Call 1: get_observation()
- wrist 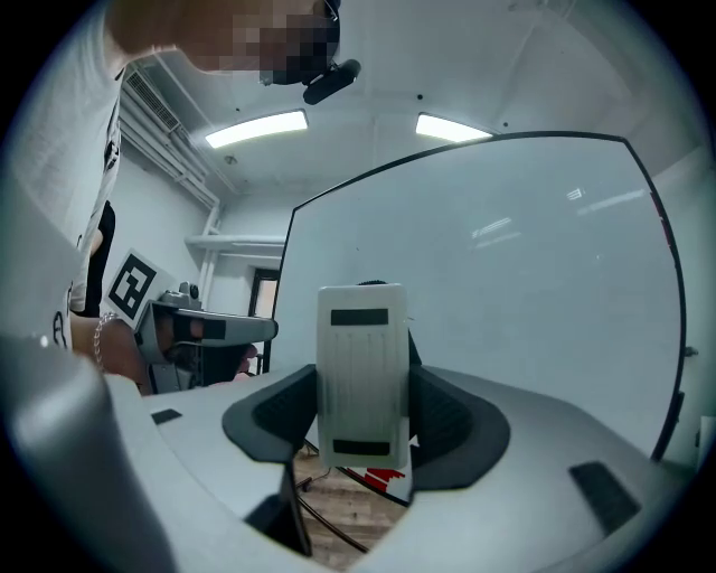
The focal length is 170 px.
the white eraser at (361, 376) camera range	3.3 inches.
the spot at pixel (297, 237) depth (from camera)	25.4 inches.
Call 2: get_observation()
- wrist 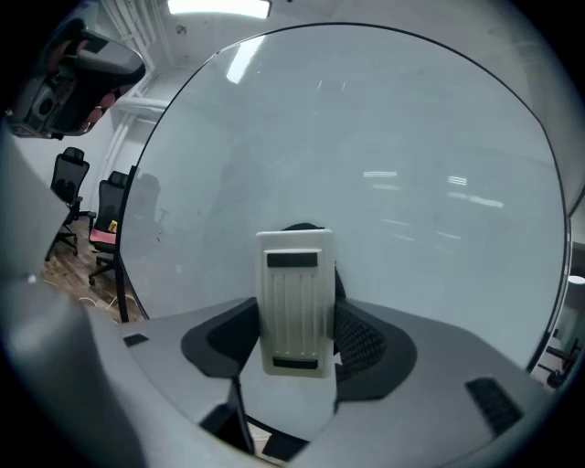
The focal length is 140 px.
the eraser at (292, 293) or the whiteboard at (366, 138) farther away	The whiteboard.
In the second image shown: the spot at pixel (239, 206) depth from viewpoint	5.9 inches.
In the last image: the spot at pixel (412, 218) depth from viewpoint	3.9 inches.
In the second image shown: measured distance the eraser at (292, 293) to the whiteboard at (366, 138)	5.9 inches.
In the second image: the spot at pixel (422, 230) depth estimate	3.7 inches.
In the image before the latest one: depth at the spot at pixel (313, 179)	90.4 inches.
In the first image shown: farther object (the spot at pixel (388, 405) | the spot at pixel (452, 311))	The spot at pixel (452, 311).
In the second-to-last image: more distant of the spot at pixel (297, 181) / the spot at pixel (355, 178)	The spot at pixel (297, 181).
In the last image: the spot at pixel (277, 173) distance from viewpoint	5.4 inches.
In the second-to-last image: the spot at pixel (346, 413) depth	3.2 inches.
